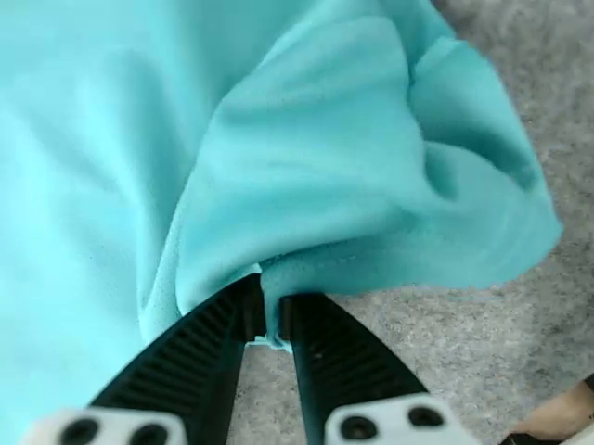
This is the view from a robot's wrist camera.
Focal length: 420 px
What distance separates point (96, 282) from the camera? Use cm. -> 16
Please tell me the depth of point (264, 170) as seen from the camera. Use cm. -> 13
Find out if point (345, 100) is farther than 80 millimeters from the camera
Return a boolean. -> true
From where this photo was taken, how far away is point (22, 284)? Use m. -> 0.17
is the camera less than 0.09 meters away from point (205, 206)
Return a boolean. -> false
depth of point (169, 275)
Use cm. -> 15
